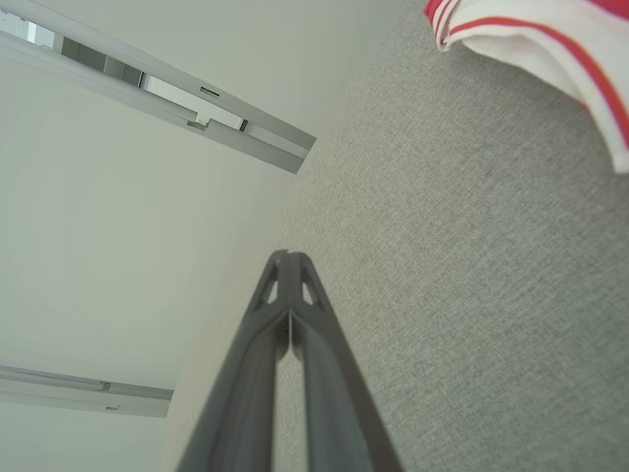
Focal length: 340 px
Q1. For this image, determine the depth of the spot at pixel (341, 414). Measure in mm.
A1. 59

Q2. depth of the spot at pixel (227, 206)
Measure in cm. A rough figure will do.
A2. 76

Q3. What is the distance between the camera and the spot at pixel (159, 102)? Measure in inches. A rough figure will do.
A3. 23

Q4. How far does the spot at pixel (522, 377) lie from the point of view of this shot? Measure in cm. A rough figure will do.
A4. 14

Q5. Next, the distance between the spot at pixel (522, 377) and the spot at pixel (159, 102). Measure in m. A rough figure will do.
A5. 0.66

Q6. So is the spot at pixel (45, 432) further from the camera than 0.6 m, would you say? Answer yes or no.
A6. Yes.

